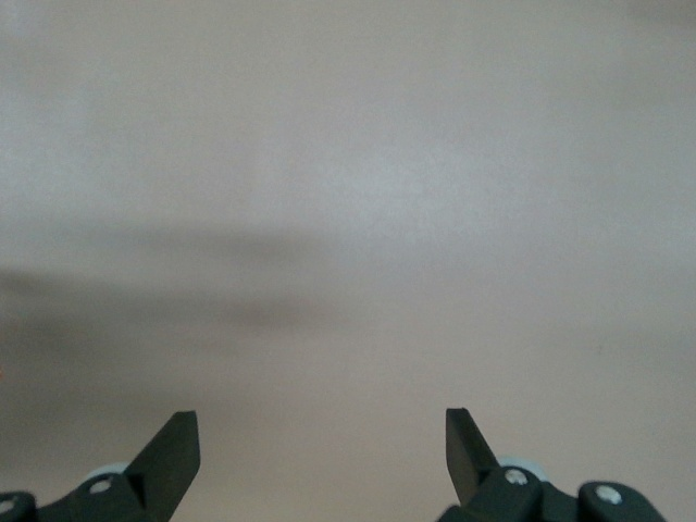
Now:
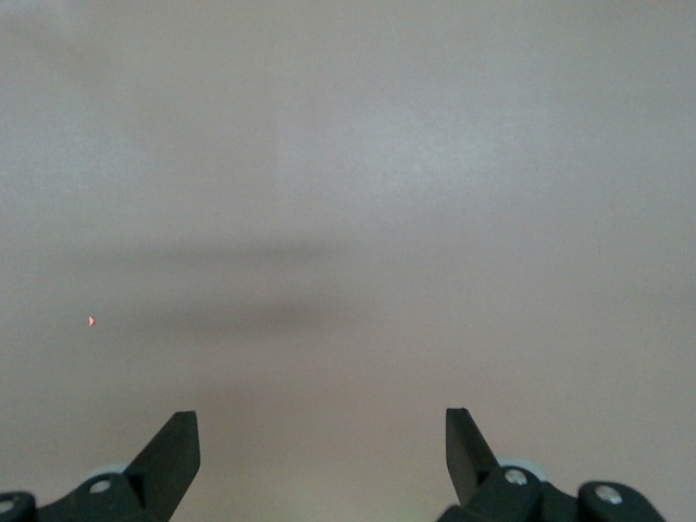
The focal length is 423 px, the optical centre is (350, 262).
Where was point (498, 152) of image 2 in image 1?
[499, 234]
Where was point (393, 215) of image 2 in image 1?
[374, 291]
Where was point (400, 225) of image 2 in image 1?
[381, 303]
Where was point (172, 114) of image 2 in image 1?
[127, 144]
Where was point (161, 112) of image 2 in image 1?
[114, 139]
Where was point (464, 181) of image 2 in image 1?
[459, 261]
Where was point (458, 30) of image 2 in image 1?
[469, 95]
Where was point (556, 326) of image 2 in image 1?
[542, 432]
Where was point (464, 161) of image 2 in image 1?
[461, 239]
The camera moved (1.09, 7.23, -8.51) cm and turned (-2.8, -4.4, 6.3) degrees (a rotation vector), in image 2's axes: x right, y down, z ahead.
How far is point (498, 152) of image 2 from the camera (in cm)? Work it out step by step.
Same point in image 1: (499, 234)
Lens distortion: small
Without the rotation = (499, 234) rotated by (2.8, 4.4, -6.3) degrees = (532, 193)
Disparity in y = 193 - 152 = 41 px
Pixels from centre = 193 - 262 = -69 px
Depth = (focal length * move down - pixels from centre * move ahead) / disparity = (423 * 7.23 - (-69) * (-8.51)) / 41 = (3058.29 - 587.19) / 41 = 2471.1 / 41 = 60.3 cm
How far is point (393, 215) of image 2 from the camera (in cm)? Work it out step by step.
Same point in image 1: (374, 291)
Lens distortion: small
Without the rotation = (374, 291) rotated by (2.8, 4.4, -6.3) degrees = (409, 266)
Disparity in y = 266 - 215 = 51 px
Pixels from centre = 266 - 262 = 4 px
Depth = (focal length * move down - pixels from centre * move ahead) / disparity = (423 * 7.23 - 4 * (-8.51)) / 51 = (3058.29 - (-34.04)) / 51 = 3092.33 / 51 = 60.6 cm
